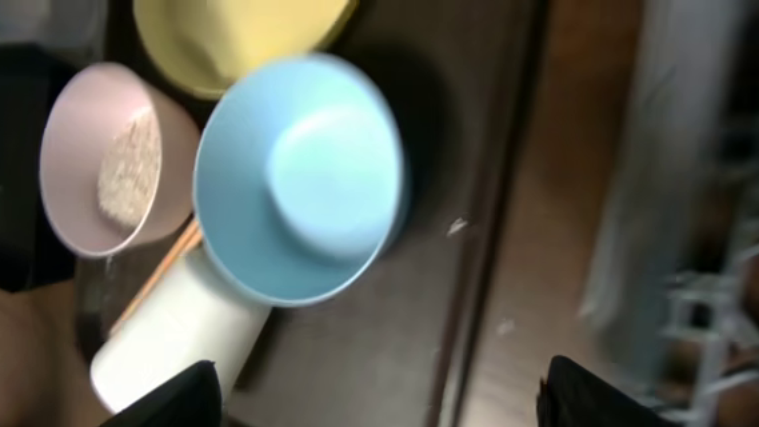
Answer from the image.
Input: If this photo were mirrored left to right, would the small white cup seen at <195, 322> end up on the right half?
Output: yes
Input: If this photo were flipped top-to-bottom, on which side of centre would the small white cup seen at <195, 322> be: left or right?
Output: left
